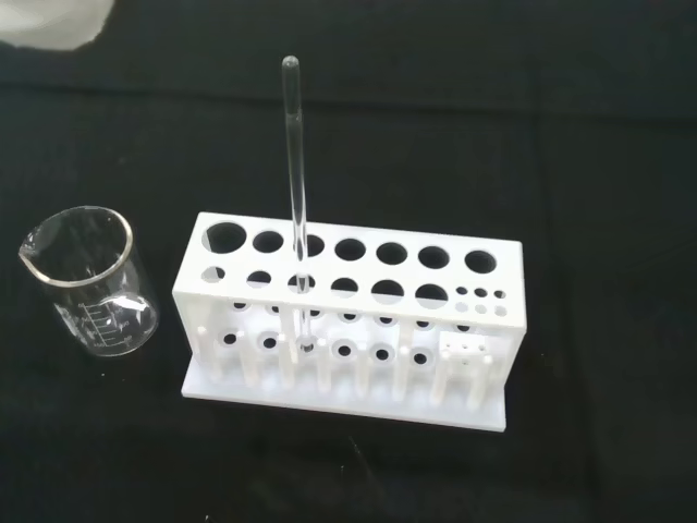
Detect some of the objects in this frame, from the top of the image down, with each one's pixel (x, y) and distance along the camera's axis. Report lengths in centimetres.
- glass stirring rod: [290, 67]; 34.2 cm
- glass beaker: [85, 259]; 47.9 cm
- white test tube rack: [390, 324]; 51.0 cm

